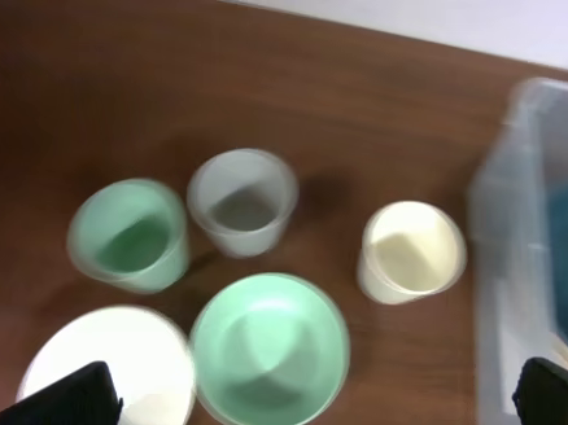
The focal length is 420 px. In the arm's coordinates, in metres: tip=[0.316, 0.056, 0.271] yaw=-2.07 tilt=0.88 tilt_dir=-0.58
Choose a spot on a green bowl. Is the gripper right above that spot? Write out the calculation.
Green bowl: pixel (270, 336)
Where the gripper would land: (287, 412)
Error right in the picture: about -0.017 m
Error up in the picture: about 0.063 m
Picture right, in the arm's axes = (cos(yaw), sin(yaw)) = (cos(-2.07), sin(-2.07)) = (-0.479, -0.878)
Picture up, in the arm's axes = (-sin(yaw), cos(yaw)) = (0.878, -0.479)
Move = error right * picture right + error up * picture up = -0.017 * (-0.479, -0.878) + 0.063 * (0.878, -0.479) = (0.063, -0.015) m
Target = tip + move = (0.316, 0.056) + (0.063, -0.015) = (0.379, 0.041) m
Distance to move = sqrt(0.063^2 + (-0.015)^2) = 0.065 m
Lined up (within 0.02 m)? 0.065 >= 0.02, so no
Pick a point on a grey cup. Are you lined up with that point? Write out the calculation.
Grey cup: pixel (244, 183)
Where the gripper would land: (287, 412)
Error right in the picture: about -0.048 m
Error up in the picture: about 0.193 m
Picture right, in the arm's axes = (cos(yaw), sin(yaw)) = (cos(-2.07), sin(-2.07)) = (-0.479, -0.878)
Picture up, in the arm's axes = (-sin(yaw), cos(yaw)) = (0.878, -0.479)
Move = error right * picture right + error up * picture up = -0.048 * (-0.479, -0.878) + 0.193 * (0.878, -0.479) = (0.192, -0.050) m
Target = tip + move = (0.316, 0.056) + (0.192, -0.050) = (0.508, 0.006) m
Distance to move = sqrt(0.192^2 + (-0.050)^2) = 0.198 m
Lined up (within 0.02 m)? 0.198 >= 0.02, so no
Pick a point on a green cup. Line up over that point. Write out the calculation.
Green cup: pixel (129, 240)
Where the gripper would land: (287, 412)
Error right in the picture: about -0.149 m
Error up in the picture: about 0.141 m
Picture right, in the arm's axes = (cos(yaw), sin(yaw)) = (cos(-2.07), sin(-2.07)) = (-0.479, -0.878)
Picture up, in the arm's axes = (-sin(yaw), cos(yaw)) = (0.878, -0.479)
Move = error right * picture right + error up * picture up = -0.149 * (-0.479, -0.878) + 0.141 * (0.878, -0.479) = (0.195, 0.063) m
Target = tip + move = (0.316, 0.056) + (0.195, 0.063) = (0.511, 0.119) m
Distance to move = sqrt(0.195^2 + 0.063^2) = 0.205 m
Lined up to begin with (within 0.02 m)? 0.205 >= 0.02, so no
